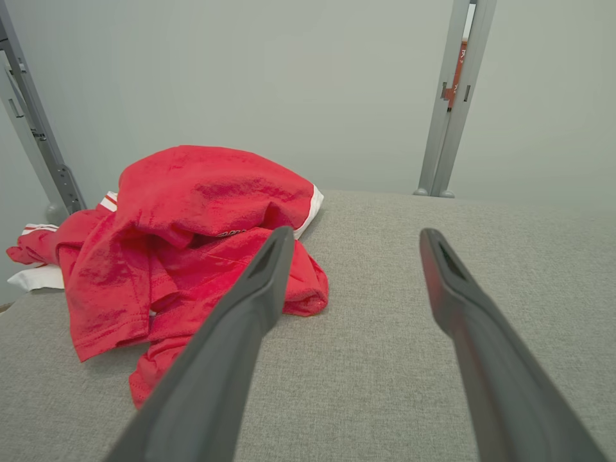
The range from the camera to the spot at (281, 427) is 22 centimetres.
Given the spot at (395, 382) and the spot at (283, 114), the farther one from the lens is the spot at (283, 114).
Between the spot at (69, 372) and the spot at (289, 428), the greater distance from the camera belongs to the spot at (69, 372).
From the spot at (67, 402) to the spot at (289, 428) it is 17 centimetres.
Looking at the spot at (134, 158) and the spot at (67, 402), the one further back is the spot at (134, 158).
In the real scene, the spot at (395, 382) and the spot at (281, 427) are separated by 9 centimetres, point to point.
